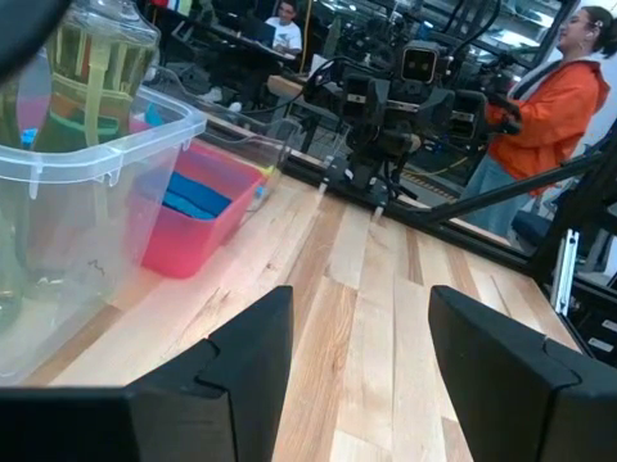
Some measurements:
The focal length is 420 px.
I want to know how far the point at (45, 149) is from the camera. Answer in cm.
Close to 26.6cm.
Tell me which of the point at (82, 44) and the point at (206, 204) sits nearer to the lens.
The point at (82, 44) sits closer.
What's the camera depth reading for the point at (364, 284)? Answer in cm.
Its depth is about 49.4cm.
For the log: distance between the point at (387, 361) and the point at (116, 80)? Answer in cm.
Roughly 30.9cm in a straight line.
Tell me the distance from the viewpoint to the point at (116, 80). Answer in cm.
About 26.1cm from the camera.
